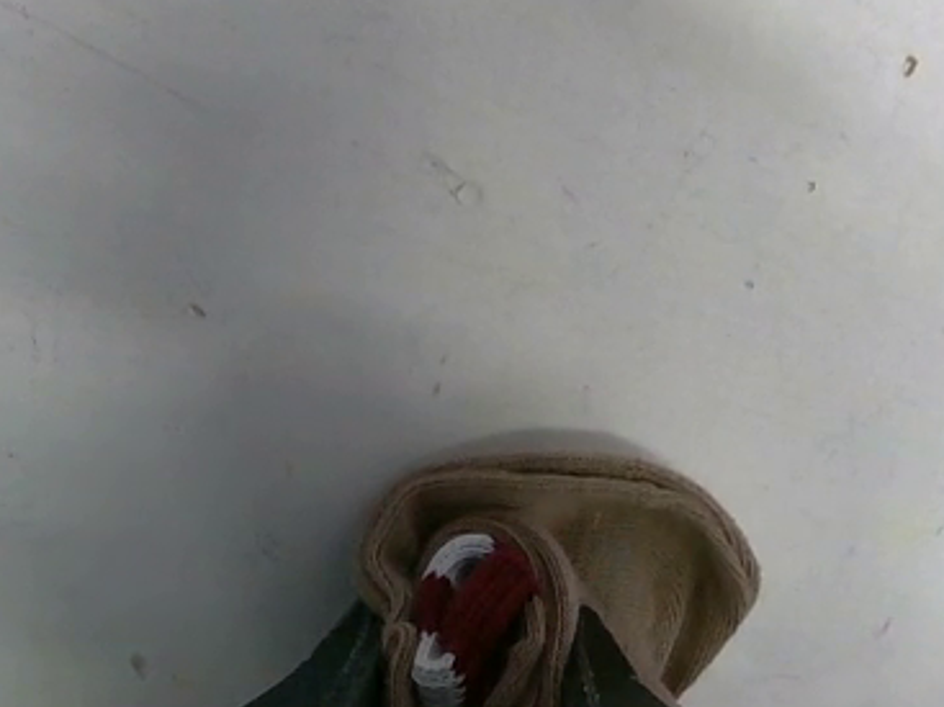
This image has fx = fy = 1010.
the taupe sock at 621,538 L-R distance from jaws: right by 2 centimetres
